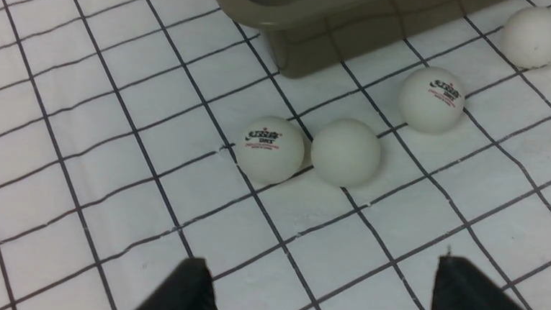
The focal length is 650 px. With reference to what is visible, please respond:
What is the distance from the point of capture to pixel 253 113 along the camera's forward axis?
416 millimetres

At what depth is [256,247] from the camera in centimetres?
36.1

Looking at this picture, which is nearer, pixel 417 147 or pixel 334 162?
pixel 334 162

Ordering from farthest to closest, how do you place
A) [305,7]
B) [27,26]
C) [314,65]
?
[27,26] → [314,65] → [305,7]

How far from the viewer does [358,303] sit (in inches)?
13.31

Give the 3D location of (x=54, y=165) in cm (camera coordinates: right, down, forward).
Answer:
(-13.5, 0.6, 40.6)

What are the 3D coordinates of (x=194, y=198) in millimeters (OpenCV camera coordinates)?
(-47, 26, 383)

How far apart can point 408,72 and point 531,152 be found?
0.09m

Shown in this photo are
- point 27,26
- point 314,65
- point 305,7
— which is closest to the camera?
point 305,7

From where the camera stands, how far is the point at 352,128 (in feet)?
1.18

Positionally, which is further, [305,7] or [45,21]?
[45,21]

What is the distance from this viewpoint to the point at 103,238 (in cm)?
37.4

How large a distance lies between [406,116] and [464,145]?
0.04m

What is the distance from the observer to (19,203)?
392 mm

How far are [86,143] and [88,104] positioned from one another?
0.105 feet

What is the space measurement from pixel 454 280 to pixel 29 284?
30.9 centimetres

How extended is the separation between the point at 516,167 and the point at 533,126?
0.03 metres

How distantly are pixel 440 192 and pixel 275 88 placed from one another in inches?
5.05

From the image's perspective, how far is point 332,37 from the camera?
39.6cm

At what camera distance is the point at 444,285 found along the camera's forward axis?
10.4 cm

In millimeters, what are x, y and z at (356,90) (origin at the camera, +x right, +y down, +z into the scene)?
(52, -42, 419)

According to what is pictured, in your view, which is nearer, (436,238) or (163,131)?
(436,238)

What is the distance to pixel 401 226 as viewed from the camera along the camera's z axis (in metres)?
0.36
